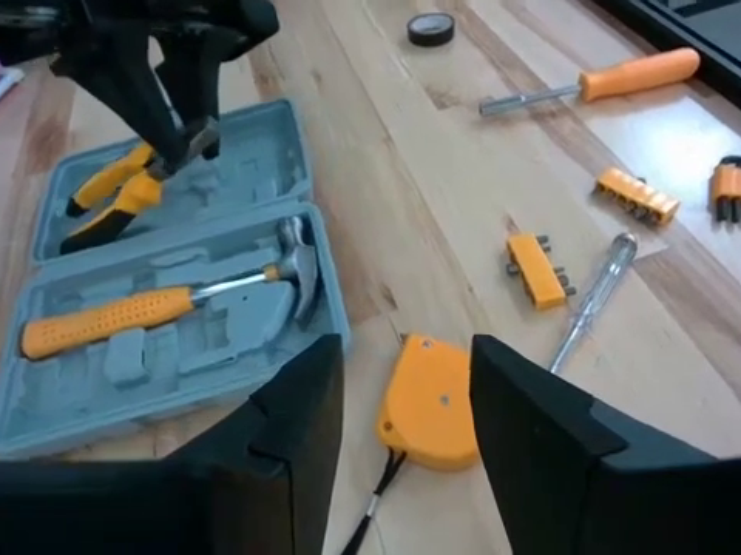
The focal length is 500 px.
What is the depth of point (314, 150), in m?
0.407
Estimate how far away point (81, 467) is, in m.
0.035
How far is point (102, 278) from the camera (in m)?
0.328
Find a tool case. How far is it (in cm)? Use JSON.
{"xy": [74, 398], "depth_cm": 28.8}
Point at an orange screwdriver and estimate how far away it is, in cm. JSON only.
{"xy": [664, 68], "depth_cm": 38.1}
